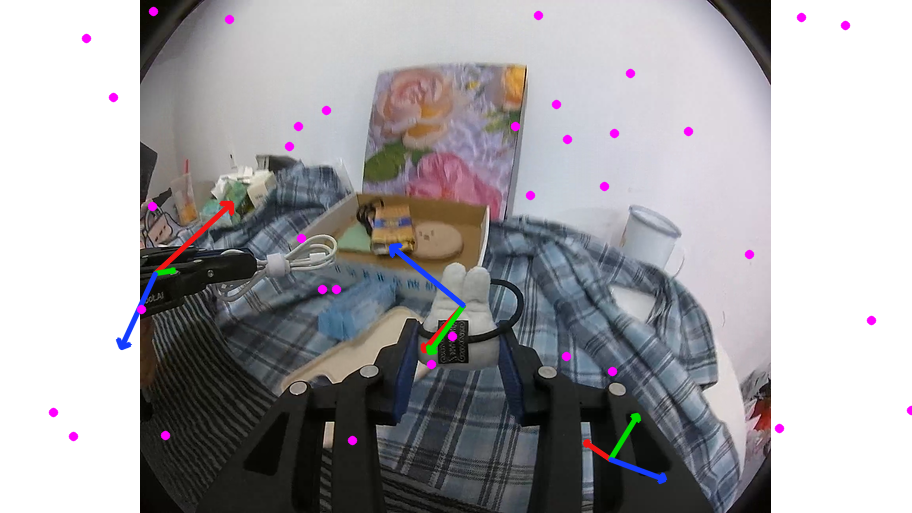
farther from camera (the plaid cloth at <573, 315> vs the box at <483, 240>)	box
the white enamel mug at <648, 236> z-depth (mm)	274
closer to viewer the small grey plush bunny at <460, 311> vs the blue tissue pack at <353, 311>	small grey plush bunny
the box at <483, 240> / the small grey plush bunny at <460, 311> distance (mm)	204
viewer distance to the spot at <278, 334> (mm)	199
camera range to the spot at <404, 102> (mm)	383
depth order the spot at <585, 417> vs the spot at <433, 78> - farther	spot at <433, 78>
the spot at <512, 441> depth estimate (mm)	136
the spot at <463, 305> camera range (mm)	116
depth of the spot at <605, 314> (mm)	225
